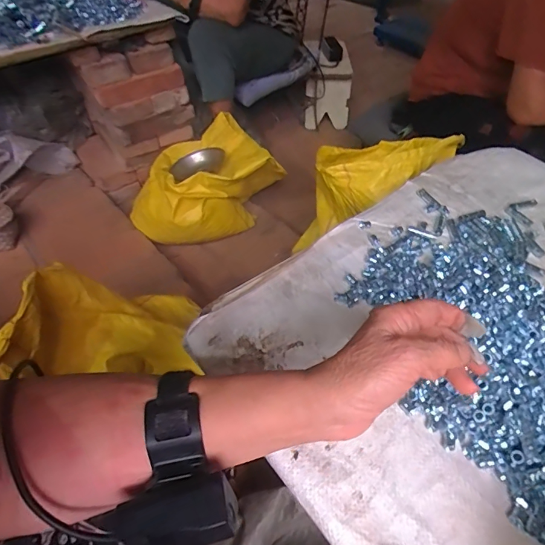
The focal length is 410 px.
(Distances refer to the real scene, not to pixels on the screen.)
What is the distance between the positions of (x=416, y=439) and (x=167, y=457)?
23.3cm

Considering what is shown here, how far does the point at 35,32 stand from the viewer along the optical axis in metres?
1.00

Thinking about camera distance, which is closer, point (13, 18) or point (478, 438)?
point (478, 438)

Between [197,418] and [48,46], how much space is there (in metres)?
1.06

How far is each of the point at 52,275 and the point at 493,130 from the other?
0.91m

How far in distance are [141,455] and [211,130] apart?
1.15 metres

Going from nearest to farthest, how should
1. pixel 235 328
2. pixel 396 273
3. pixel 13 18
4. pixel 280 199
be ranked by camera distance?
pixel 235 328
pixel 396 273
pixel 13 18
pixel 280 199

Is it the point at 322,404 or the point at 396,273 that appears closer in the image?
the point at 322,404

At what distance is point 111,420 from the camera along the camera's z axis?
10.61 inches

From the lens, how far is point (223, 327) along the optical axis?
1.462ft

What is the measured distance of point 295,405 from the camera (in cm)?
26.5

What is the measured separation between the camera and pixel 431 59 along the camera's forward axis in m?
1.06

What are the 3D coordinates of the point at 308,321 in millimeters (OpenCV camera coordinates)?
(40, 54, 460)

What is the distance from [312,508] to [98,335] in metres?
0.41

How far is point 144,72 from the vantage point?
1143 mm

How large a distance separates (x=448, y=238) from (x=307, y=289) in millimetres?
212

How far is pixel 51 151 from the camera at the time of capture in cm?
135.1

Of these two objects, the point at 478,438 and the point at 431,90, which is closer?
the point at 478,438

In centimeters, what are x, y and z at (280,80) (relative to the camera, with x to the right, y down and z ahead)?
(3.0, -70.3, 151.4)

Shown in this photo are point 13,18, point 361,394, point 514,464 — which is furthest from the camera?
point 13,18

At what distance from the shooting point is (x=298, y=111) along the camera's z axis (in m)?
1.78

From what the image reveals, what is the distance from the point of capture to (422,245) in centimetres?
54.4

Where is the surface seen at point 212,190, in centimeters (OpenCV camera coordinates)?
(-17.0, -23.4, 116.9)
